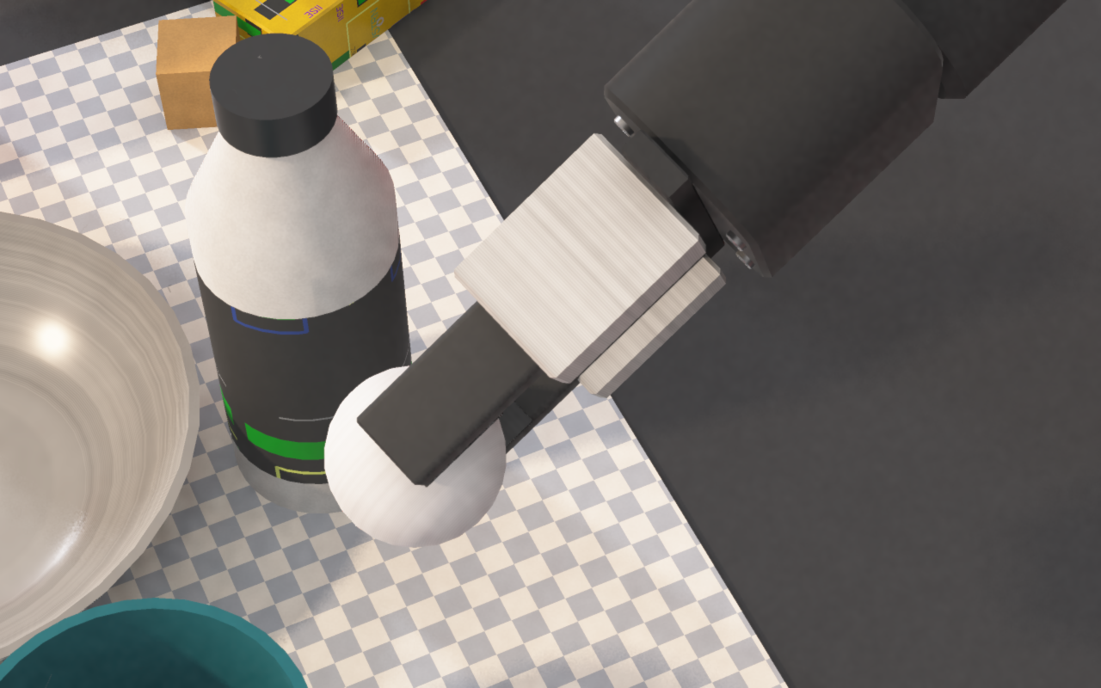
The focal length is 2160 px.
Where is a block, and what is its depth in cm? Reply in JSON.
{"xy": [191, 67], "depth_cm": 70.1}
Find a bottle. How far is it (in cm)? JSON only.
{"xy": [292, 262], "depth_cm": 53.9}
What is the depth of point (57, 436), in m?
0.635
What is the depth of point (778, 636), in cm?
59.7
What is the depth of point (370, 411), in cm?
44.3
